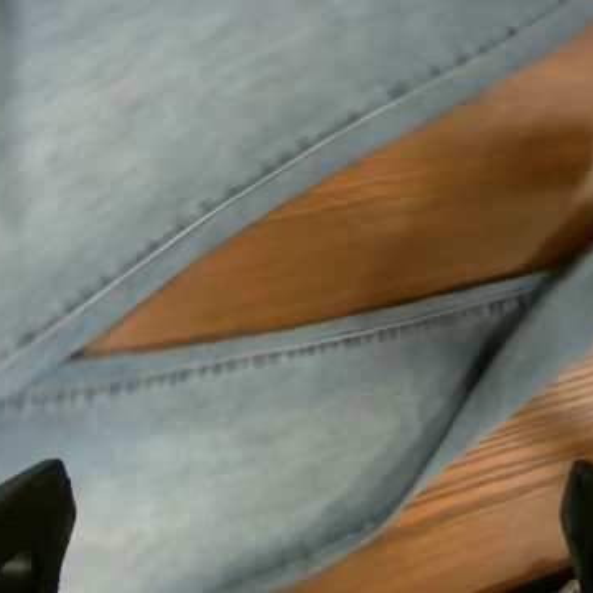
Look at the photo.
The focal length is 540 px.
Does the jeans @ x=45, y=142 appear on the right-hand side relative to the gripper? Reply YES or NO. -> NO
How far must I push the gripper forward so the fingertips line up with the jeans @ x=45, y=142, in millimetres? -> 253 millimetres
